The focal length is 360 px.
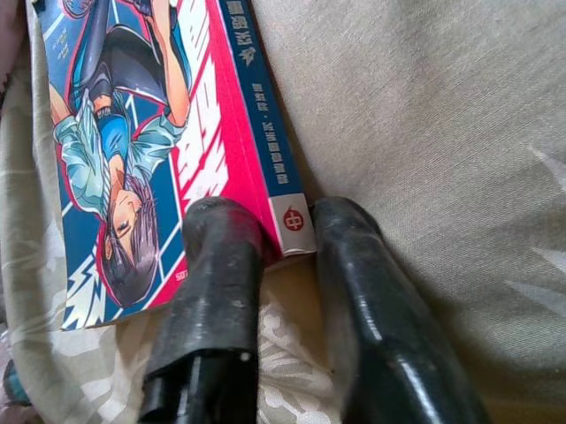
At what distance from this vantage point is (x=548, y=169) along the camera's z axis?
63 millimetres

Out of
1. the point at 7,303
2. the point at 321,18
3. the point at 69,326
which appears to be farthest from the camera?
the point at 7,303

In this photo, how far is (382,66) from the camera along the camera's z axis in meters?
0.081

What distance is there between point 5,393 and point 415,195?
33.4cm

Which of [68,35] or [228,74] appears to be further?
[68,35]

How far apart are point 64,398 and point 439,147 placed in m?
0.280

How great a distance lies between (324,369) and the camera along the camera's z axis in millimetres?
106

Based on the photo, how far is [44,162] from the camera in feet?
0.881

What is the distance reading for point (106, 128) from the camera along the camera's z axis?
0.564 feet

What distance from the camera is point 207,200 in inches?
4.35

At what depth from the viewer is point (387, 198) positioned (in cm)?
8.3

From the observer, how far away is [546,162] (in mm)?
63

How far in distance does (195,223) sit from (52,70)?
17.7cm

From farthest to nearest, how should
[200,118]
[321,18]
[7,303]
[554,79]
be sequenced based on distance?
[7,303], [200,118], [321,18], [554,79]

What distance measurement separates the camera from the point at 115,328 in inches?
7.36

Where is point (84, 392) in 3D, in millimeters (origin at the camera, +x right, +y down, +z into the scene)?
(-125, 116, 221)

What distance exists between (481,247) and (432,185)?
0.016 meters

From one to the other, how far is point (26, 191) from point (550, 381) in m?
0.344

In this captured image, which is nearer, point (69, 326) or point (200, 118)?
point (200, 118)

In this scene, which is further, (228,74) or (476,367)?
(228,74)

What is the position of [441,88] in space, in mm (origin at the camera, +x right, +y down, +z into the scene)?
(33, -25, 73)

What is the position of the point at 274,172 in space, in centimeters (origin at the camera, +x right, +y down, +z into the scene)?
(-0.2, -1.0, 9.4)

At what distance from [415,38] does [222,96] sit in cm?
5.8
